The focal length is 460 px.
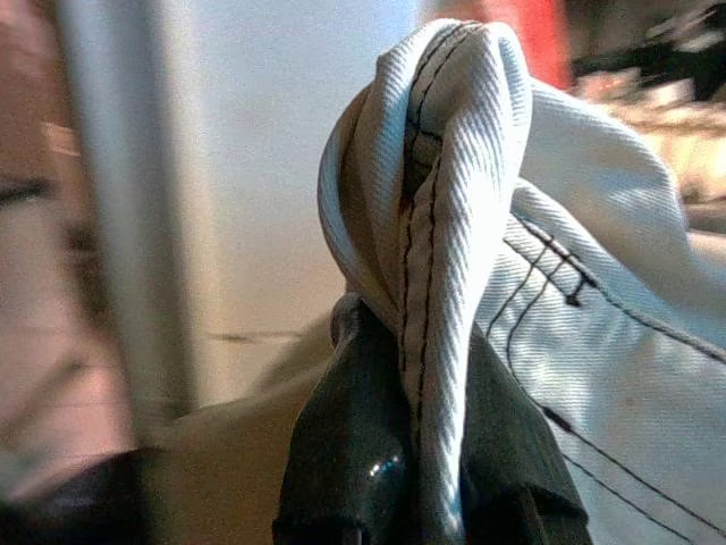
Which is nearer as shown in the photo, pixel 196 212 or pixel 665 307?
pixel 665 307

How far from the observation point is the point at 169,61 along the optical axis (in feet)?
0.81

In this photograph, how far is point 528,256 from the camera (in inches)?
3.91

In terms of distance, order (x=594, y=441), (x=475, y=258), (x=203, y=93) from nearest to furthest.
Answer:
(x=475, y=258) < (x=594, y=441) < (x=203, y=93)

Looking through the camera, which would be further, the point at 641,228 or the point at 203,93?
the point at 203,93

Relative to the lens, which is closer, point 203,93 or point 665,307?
point 665,307

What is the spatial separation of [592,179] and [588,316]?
0.099 ft

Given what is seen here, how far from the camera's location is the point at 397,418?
2.36 inches

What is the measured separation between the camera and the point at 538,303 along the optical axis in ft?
0.32

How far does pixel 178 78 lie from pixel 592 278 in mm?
238

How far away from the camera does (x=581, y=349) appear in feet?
0.32

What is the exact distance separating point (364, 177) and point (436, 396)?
0.115ft

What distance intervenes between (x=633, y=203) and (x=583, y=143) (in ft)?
0.06

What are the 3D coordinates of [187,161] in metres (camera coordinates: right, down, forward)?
(-0.105, -0.065, 0.271)

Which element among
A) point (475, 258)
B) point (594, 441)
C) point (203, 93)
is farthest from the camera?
point (203, 93)

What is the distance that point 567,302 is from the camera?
0.10 m

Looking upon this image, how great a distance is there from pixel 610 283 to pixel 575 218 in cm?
1.6

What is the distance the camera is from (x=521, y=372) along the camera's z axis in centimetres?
9.4

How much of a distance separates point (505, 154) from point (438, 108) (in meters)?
0.01

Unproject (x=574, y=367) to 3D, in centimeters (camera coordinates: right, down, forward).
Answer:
(4.3, 2.0, 9.7)

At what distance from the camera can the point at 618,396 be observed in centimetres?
9.6

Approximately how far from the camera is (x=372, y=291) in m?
0.07

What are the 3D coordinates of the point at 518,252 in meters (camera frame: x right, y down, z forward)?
(0.033, -0.004, 0.099)
